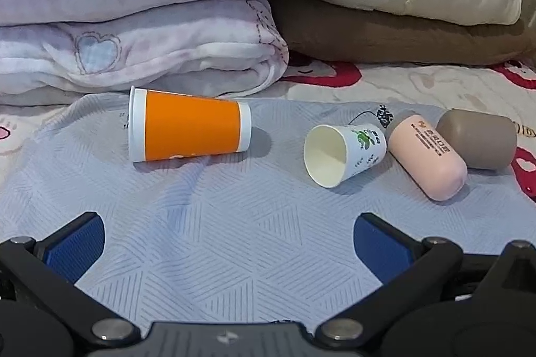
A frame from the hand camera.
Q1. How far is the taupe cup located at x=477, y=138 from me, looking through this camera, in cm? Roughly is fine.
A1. 42 cm.

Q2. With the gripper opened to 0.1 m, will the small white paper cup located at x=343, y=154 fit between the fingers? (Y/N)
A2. Y.

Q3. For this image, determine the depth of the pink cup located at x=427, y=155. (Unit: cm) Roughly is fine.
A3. 40 cm.

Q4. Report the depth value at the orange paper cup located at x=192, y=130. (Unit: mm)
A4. 426 mm.

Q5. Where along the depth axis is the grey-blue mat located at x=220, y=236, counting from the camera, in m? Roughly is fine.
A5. 0.37 m.

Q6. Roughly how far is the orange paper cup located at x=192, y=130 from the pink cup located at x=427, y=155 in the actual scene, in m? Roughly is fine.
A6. 0.27 m.

